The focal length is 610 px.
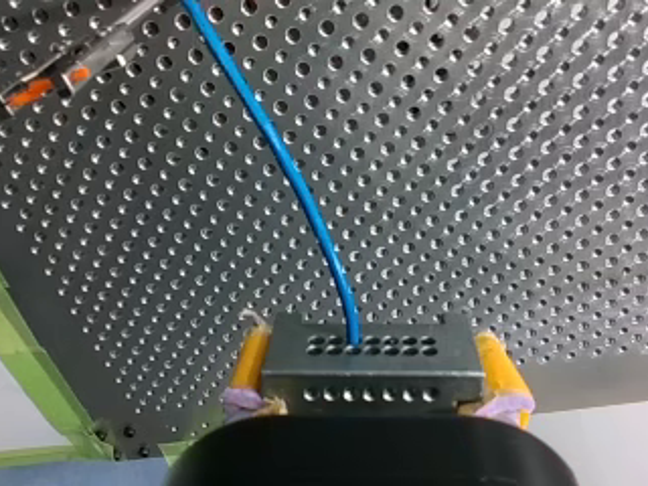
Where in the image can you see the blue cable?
(288, 160)

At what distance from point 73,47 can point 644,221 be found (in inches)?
14.17

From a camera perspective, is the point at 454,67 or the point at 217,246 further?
the point at 217,246

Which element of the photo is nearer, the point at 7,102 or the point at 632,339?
the point at 7,102

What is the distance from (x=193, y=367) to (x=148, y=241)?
5.10 inches

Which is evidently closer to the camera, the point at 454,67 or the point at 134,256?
the point at 454,67

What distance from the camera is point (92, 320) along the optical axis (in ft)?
1.659

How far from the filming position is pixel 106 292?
0.486 meters

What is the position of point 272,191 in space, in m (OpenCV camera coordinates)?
(-0.035, -0.035, 0.420)

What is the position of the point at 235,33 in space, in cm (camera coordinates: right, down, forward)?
(-5.1, -12.1, 36.2)

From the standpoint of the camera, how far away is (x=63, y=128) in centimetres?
40.7

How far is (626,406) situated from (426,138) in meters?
0.313

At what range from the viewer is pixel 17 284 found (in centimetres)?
48.8

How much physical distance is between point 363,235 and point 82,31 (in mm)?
215

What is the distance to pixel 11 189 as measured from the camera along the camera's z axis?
0.442m

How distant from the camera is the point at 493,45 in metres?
0.353

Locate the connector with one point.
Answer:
(369, 367)

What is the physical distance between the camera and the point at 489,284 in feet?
1.472

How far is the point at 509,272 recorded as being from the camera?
44.1 centimetres
